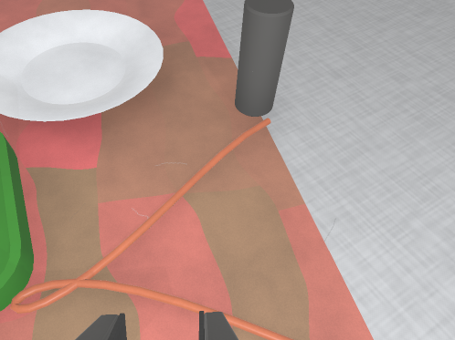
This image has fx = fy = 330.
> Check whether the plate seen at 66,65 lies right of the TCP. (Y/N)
N
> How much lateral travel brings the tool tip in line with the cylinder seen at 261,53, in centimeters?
5.8 centimeters right
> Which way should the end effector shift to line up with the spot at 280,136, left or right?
right
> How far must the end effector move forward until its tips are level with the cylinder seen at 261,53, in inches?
approx. 4.9 inches
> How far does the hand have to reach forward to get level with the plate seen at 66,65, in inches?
approx. 8.2 inches
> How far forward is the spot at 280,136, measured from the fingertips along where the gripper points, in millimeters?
approx. 150 millimeters
